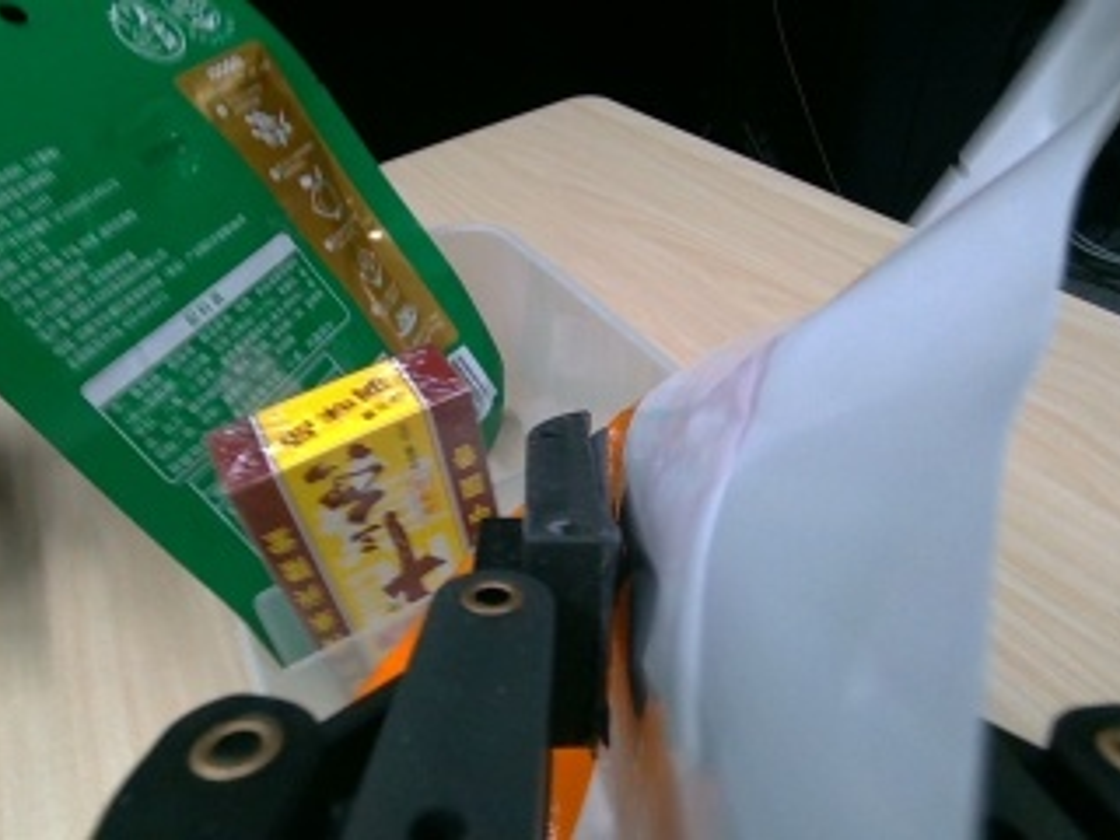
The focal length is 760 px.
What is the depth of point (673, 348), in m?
0.38
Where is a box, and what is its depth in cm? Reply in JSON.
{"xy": [351, 467], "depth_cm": 17.3}
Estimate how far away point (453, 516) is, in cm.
20.0
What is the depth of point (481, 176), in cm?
55.9
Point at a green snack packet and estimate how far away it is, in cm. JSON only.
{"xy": [89, 173], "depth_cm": 21.0}
